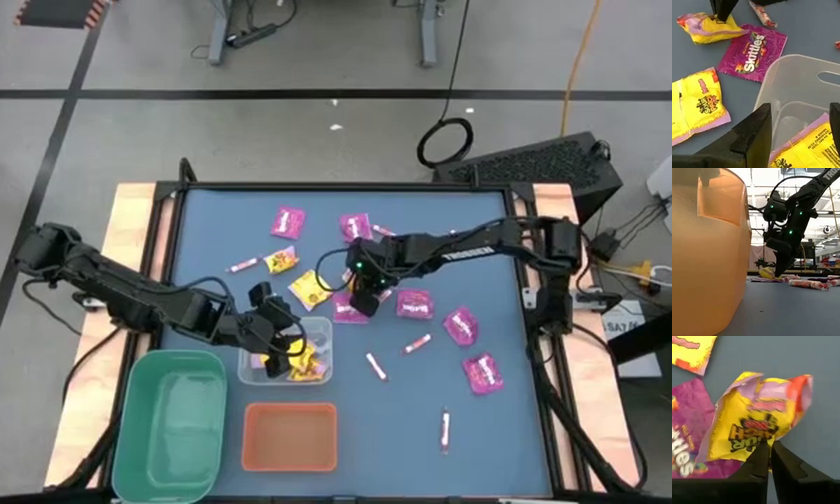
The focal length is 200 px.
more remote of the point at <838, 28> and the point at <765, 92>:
point at <838, 28>
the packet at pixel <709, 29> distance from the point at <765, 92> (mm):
142
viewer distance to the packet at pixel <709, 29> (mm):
263
